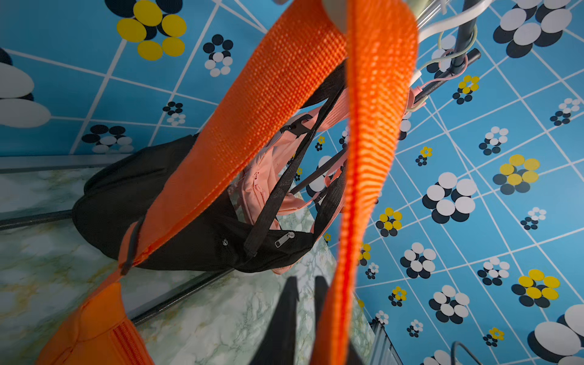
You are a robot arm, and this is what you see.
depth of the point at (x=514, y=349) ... 56.9 cm
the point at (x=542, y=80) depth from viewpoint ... 49.8 cm
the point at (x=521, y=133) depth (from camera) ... 52.6 cm
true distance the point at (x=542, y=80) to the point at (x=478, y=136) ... 16.8 cm
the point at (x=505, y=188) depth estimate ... 55.2 cm
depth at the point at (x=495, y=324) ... 58.8 cm
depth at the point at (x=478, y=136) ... 57.4 cm
